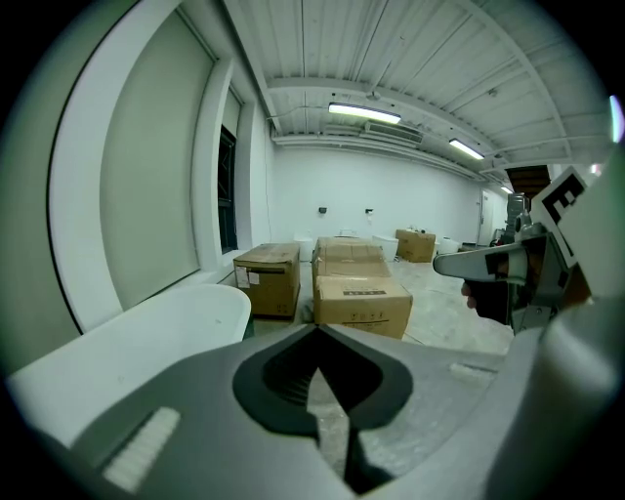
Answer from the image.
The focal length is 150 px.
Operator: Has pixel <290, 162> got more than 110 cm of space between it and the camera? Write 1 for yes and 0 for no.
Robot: 1
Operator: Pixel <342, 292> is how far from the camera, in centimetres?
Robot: Roughly 78.5 cm from the viewpoint.
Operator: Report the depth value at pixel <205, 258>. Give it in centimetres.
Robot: About 107.4 cm from the camera.
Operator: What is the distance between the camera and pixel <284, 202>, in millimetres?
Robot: It's 3026 mm away.
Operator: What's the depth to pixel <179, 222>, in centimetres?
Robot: It's 84.9 cm away.
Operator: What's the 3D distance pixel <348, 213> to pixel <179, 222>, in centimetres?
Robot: About 295.0 cm apart.
